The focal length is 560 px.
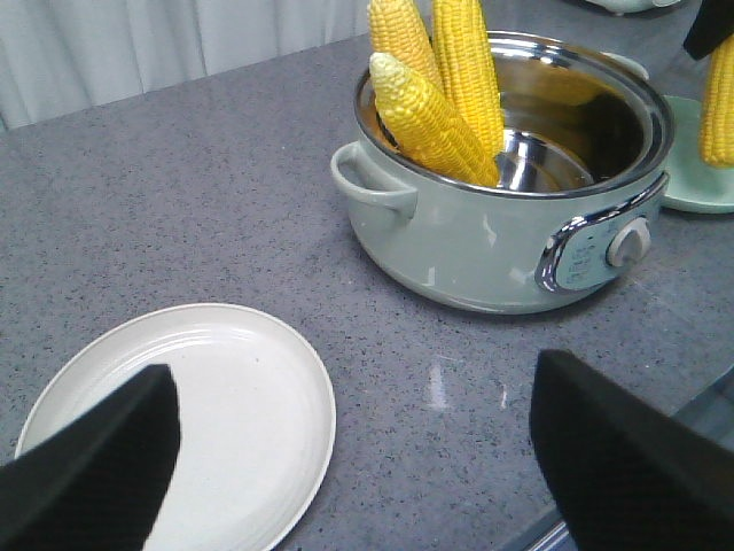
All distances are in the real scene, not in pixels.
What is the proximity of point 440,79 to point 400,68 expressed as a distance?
0.436 ft

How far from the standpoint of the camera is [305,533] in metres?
0.34

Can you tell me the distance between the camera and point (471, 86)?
0.48m

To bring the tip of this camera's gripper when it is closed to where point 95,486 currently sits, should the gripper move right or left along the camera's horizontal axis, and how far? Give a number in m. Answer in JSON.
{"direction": "left", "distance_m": 0.039}

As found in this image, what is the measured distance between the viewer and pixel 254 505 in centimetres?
34.5

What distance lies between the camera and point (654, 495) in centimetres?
7.7

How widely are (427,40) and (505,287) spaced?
20.1 cm

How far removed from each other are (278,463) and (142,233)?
0.888ft

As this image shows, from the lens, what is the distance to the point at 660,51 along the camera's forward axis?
80.8 centimetres

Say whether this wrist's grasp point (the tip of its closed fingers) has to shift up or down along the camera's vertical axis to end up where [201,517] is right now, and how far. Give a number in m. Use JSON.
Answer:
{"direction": "down", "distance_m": 0.129}

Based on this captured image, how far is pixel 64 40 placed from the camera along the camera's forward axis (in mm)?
637

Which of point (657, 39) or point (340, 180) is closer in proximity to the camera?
point (340, 180)

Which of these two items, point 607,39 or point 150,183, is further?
point 607,39

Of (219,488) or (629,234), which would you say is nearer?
(219,488)

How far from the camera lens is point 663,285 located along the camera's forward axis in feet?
1.59

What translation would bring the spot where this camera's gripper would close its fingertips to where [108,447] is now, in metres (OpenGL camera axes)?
(-0.039, -0.001, 0.031)

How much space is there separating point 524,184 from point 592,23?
496mm

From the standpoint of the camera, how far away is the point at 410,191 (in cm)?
38.3

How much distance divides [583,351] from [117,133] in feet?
1.76

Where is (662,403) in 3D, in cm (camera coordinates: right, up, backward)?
(21.6, -10.9, -40.6)

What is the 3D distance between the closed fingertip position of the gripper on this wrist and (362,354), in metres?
0.32

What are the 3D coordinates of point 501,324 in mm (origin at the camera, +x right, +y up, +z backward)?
(116, -60, -455)

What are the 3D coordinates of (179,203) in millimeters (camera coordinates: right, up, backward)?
(-176, 45, -562)

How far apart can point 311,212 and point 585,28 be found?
1.899ft

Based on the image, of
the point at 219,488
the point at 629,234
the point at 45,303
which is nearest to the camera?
the point at 219,488

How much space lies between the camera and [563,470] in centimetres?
10.6

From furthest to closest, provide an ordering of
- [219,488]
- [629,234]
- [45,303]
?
1. [45,303]
2. [629,234]
3. [219,488]
